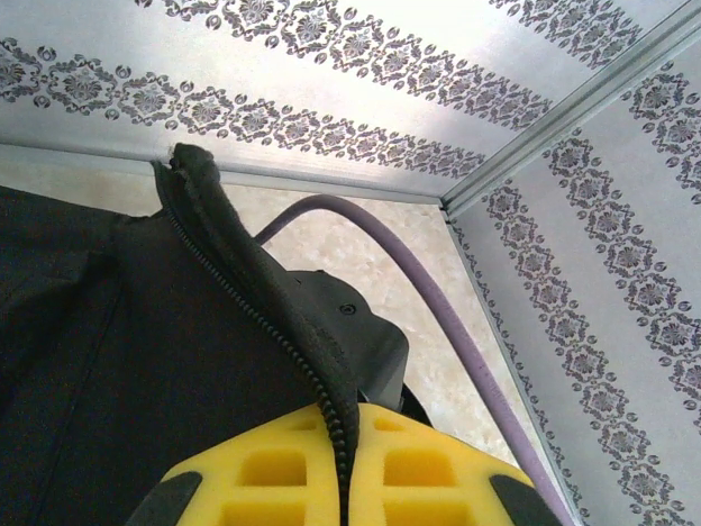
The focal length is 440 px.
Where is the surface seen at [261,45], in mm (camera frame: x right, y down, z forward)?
(-87, -212, 428)

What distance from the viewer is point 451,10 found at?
1.523 ft

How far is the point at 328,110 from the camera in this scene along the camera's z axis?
0.54 metres

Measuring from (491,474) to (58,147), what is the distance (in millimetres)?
528

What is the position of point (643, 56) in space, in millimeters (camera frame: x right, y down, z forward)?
(403, -284, 612)

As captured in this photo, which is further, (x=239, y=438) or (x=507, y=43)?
(x=507, y=43)

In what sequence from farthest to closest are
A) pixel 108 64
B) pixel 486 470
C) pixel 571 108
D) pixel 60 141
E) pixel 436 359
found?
pixel 571 108 > pixel 436 359 > pixel 60 141 > pixel 108 64 > pixel 486 470

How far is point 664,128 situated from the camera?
60.8cm

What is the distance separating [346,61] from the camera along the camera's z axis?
19.02 inches

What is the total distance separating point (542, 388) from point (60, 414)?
2.407 feet

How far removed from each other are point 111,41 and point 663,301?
72.5 cm

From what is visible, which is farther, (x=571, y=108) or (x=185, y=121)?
(x=571, y=108)

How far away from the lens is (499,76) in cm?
58.8

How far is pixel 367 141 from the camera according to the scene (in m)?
0.62

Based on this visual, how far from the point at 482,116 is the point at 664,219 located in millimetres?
288

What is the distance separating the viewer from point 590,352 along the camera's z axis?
2.254 feet

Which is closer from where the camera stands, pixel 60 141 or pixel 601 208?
pixel 60 141

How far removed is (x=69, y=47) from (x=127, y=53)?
0.148 feet

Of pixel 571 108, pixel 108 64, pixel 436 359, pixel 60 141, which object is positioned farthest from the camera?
pixel 571 108

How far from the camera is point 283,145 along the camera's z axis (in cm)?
57.5

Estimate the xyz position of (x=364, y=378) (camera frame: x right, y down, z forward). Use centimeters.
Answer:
(0.5, 3.9, 14.8)

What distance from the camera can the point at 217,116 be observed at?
1.612 ft

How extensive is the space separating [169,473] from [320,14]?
1.458ft
